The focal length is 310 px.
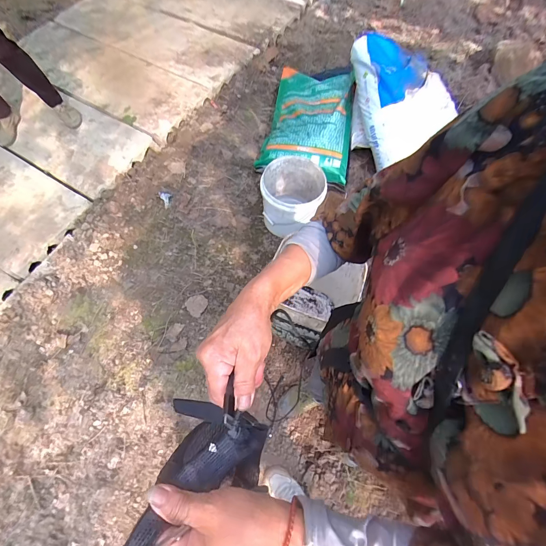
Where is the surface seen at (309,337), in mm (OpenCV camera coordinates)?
(126, 226, 1066)

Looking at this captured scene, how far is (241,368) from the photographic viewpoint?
283 mm

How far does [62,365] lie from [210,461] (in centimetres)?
126.7

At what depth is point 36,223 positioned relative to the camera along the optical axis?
143.1 centimetres

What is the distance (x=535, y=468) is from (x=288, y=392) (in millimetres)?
997

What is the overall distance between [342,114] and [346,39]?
4.111 feet

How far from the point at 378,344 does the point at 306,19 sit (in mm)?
2818

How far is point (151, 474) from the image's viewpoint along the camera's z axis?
40.83 inches

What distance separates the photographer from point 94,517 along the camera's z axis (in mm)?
997

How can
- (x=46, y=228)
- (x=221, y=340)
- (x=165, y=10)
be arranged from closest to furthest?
(x=221, y=340)
(x=46, y=228)
(x=165, y=10)

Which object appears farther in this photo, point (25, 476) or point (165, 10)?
point (165, 10)

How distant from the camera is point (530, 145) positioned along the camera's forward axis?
18.2 centimetres

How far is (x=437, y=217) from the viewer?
0.22 metres

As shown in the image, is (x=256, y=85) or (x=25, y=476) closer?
(x=25, y=476)

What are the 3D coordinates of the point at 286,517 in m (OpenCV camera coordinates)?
(0.011, 0.201, 0.244)

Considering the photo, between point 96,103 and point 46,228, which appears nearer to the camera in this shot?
point 46,228

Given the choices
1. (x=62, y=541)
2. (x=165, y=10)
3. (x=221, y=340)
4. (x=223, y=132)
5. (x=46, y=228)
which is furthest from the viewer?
(x=165, y=10)

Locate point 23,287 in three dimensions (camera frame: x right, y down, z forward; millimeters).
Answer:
(-1108, 68, 1332)

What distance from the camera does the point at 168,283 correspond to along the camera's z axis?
1.35m

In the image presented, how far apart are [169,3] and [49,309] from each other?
2033 millimetres

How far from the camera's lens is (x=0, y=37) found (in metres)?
1.28

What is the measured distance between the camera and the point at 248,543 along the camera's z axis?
22.9 centimetres

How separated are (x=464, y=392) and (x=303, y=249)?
20.9cm
